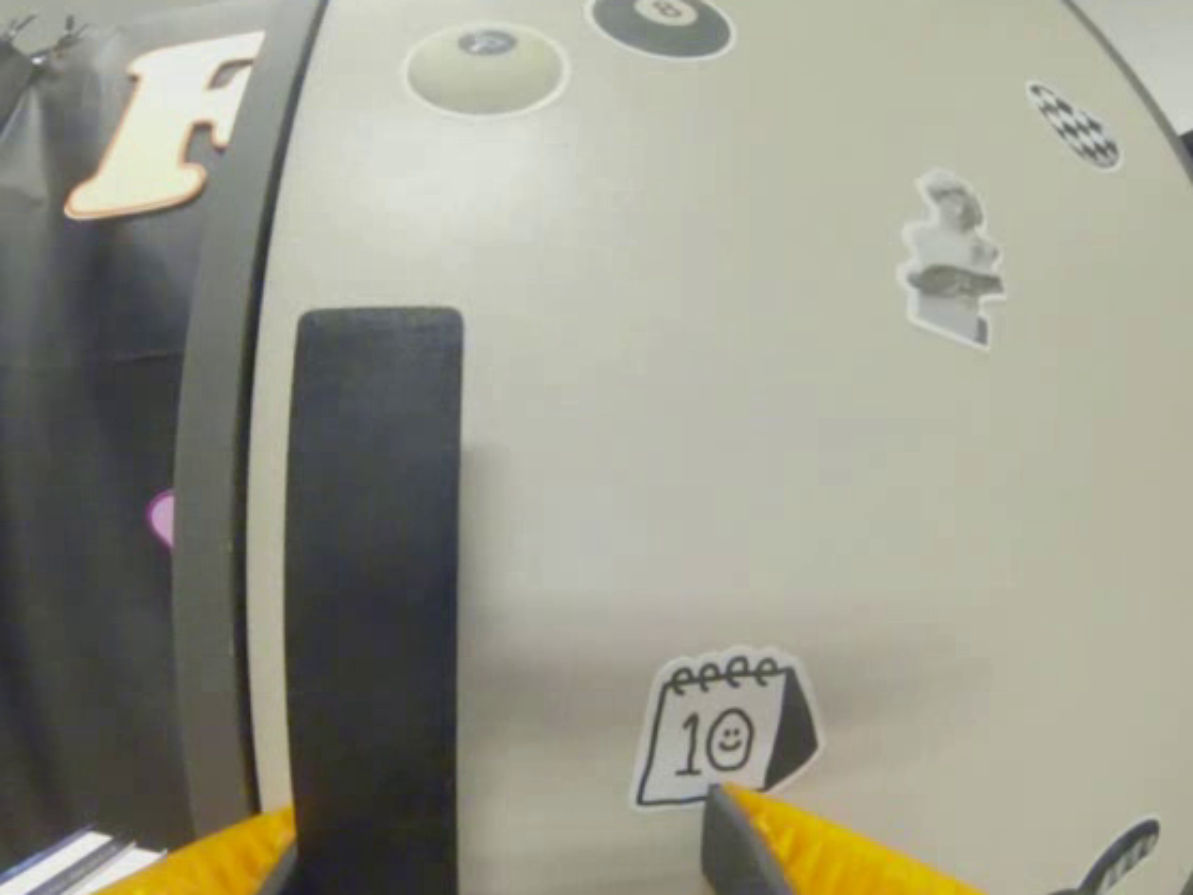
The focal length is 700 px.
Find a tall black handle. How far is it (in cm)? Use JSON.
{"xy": [375, 632], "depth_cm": 11.4}
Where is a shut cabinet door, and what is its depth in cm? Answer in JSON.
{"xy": [853, 480], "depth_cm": 15.6}
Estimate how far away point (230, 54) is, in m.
0.620
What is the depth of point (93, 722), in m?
0.588
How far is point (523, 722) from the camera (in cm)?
15.0
